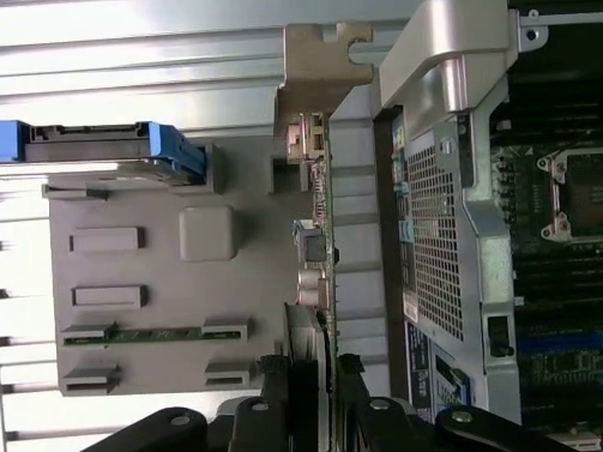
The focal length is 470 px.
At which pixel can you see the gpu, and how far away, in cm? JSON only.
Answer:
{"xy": [314, 288], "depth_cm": 15.8}

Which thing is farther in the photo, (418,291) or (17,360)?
(17,360)

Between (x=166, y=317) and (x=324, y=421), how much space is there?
0.275 metres

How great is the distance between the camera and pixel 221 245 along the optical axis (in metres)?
0.246

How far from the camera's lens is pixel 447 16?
0.742ft

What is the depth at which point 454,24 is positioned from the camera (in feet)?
0.740

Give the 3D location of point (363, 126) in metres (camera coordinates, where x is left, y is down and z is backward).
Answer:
(-0.052, -0.083, -0.394)

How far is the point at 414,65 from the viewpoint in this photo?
257 millimetres

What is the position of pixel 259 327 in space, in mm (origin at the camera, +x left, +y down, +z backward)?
(35, 84, -389)

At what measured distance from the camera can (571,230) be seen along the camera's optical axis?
0.379m

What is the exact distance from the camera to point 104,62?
39.1 cm

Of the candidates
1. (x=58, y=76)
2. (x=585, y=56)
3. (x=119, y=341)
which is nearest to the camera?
(x=585, y=56)

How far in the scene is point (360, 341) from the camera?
0.398 m

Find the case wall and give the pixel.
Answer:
[442, 172]

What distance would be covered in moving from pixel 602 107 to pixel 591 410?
247mm

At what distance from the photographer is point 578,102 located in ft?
1.238

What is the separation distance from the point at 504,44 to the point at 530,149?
0.177 meters

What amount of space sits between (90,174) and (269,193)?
160mm

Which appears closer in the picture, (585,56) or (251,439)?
(251,439)
